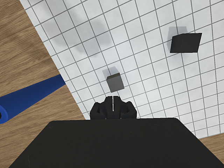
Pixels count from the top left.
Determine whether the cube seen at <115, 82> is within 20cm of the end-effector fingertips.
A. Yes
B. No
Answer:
A
